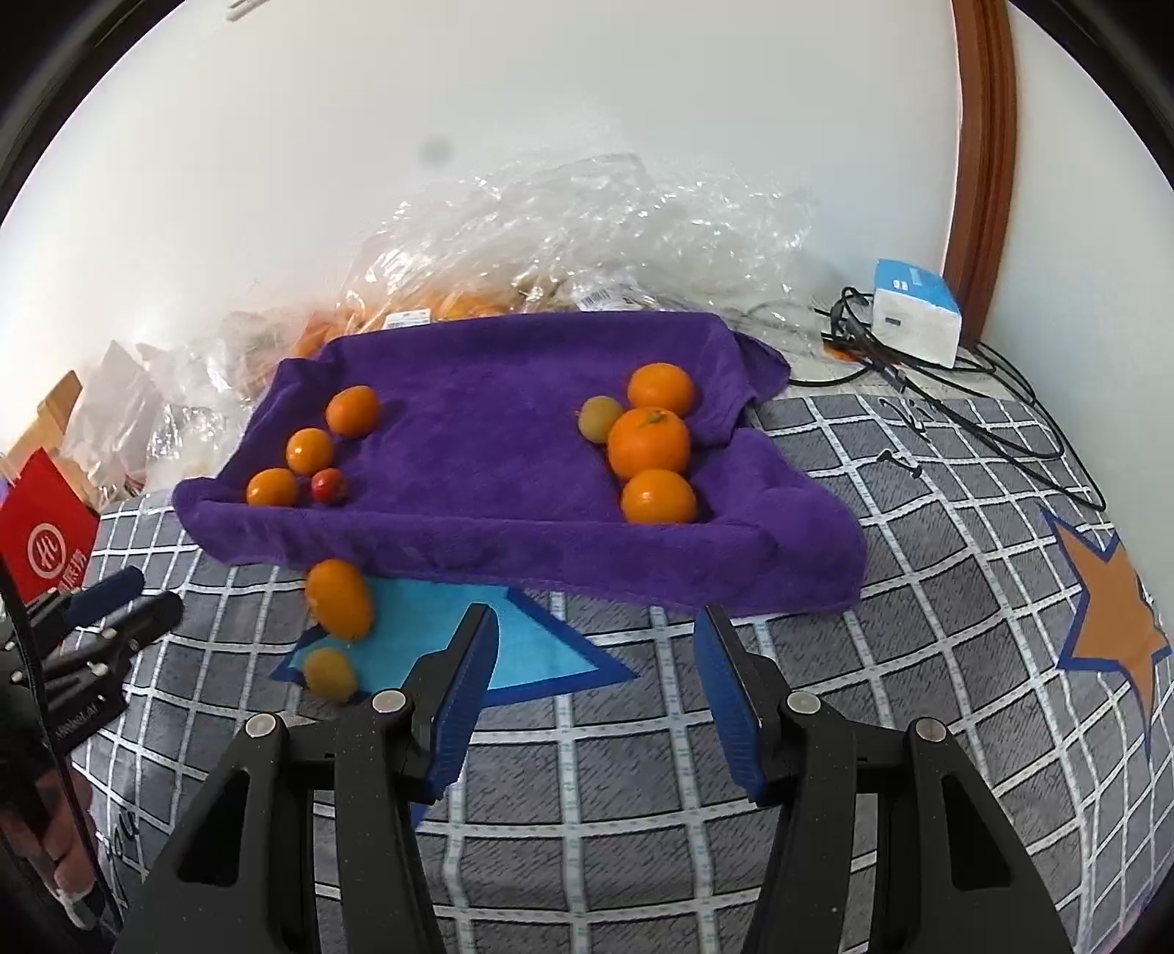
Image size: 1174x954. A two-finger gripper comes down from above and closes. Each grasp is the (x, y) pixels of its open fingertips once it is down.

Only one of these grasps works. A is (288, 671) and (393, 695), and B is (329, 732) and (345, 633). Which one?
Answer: A

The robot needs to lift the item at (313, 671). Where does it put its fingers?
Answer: [[298, 668], [379, 696]]

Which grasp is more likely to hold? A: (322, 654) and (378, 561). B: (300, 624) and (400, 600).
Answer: B

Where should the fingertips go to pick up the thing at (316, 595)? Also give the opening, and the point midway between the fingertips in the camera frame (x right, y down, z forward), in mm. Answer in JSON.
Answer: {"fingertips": [[307, 617], [392, 600]], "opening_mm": 50, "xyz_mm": [-118, 52, 189]}

